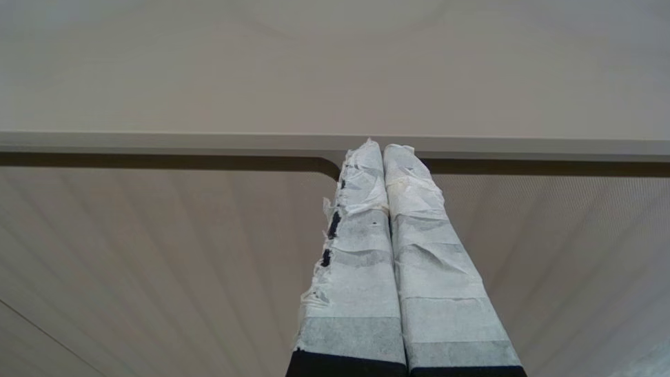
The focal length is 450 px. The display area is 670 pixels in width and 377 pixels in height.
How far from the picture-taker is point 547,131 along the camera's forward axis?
297 mm

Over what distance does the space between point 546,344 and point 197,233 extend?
44.5cm

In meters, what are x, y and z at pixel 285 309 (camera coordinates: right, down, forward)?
(-0.056, 0.137, 0.505)

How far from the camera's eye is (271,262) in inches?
16.61

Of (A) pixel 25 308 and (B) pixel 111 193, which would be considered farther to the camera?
(A) pixel 25 308

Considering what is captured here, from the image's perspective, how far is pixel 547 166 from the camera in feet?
1.021

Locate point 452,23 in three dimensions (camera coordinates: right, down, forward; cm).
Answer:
(10.1, -14.2, 38.1)

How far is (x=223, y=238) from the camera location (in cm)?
39.3

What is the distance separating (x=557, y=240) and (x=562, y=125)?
11.8 centimetres

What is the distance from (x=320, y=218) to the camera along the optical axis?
362 mm

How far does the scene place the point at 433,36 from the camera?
36.9cm

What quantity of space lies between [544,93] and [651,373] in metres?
0.592

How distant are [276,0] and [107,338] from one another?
0.493m

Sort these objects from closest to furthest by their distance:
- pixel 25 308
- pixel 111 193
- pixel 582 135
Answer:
pixel 582 135 → pixel 111 193 → pixel 25 308

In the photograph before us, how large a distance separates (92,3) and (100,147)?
182 mm

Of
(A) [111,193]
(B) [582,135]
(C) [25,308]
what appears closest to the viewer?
(B) [582,135]

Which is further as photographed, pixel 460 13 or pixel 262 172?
pixel 460 13

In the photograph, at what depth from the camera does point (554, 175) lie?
312 mm

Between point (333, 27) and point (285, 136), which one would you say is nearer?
point (285, 136)

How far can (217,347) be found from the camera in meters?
0.614

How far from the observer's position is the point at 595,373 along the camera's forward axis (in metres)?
0.638

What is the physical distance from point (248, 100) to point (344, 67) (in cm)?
8.0

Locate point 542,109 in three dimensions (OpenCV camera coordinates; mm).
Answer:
(147, -56, 311)
